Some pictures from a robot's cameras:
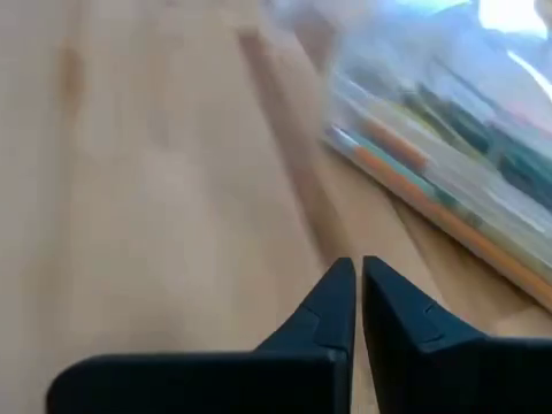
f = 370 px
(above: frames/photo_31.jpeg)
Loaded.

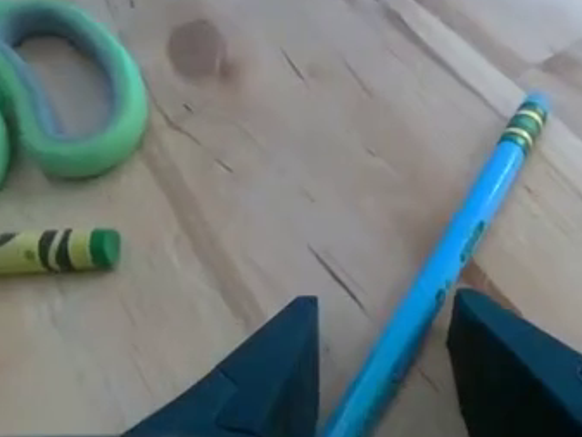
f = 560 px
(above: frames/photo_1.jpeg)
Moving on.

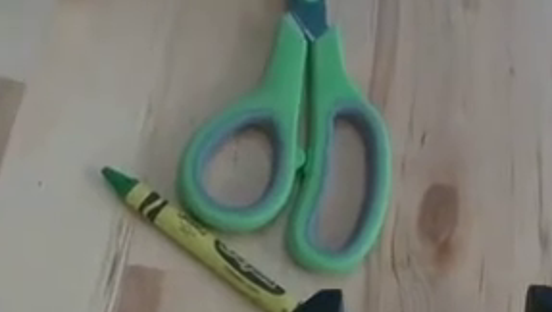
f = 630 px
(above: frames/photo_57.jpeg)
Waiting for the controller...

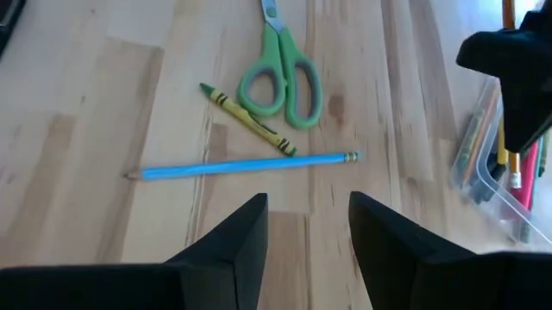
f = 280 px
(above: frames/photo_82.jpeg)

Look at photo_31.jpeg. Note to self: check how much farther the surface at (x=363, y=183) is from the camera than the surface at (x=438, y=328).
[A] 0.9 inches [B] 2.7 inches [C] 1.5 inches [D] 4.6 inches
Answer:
[D]
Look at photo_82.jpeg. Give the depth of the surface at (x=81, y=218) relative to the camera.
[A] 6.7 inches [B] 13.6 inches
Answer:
[A]
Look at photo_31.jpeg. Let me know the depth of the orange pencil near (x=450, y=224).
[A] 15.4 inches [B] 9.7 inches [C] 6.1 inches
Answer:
[C]
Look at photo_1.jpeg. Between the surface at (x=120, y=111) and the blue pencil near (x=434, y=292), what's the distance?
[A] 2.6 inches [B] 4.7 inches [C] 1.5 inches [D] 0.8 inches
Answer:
[A]
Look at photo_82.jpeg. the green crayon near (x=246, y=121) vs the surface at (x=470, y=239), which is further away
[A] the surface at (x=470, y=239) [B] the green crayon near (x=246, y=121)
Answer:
[A]
